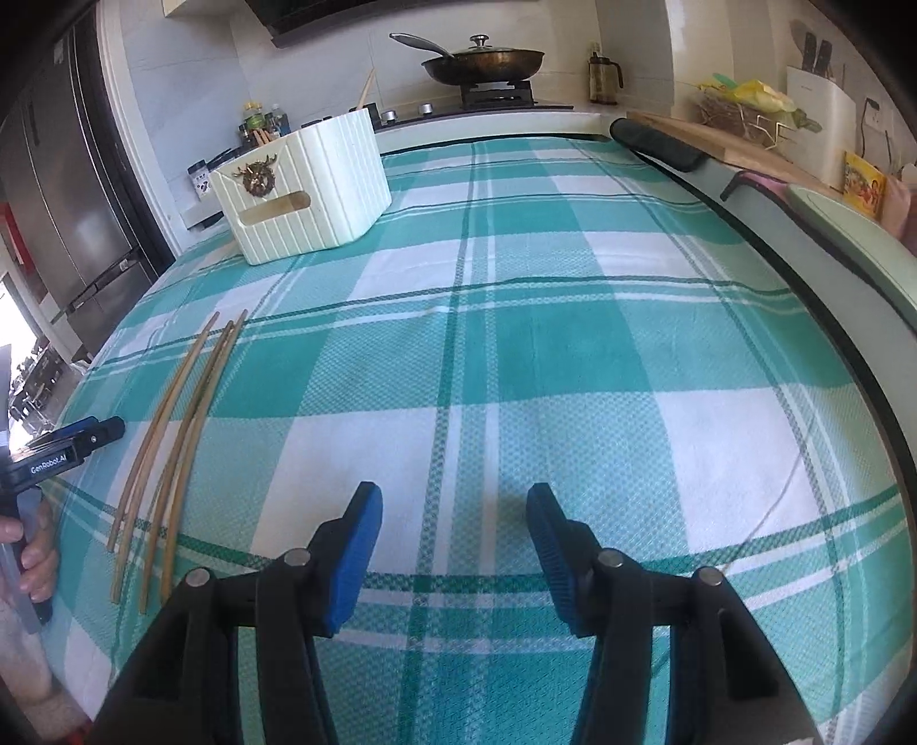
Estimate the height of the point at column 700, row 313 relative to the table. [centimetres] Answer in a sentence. It's 0.0 centimeters up.
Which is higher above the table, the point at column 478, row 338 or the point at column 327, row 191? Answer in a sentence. The point at column 327, row 191 is higher.
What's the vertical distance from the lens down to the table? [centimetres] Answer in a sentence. It's 12.5 centimeters up.
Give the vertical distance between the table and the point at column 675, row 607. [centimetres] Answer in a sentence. It's 3.9 centimeters up.
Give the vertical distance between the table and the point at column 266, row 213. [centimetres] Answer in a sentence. It's 5.6 centimeters up.
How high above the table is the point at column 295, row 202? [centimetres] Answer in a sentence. Its height is 5.6 centimeters.
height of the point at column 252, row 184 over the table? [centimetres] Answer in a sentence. Its height is 9.2 centimeters.
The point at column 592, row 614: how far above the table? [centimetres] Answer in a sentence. It's 4.2 centimeters up.
